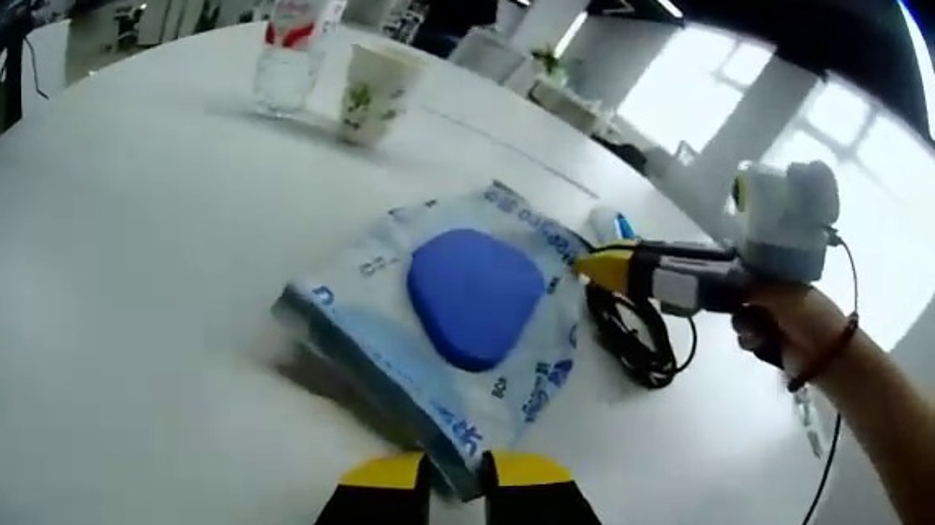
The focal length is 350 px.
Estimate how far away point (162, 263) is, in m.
0.120
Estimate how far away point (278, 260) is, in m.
0.154
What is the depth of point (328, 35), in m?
0.201
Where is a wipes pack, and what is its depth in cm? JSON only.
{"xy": [446, 322], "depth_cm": 16.3}
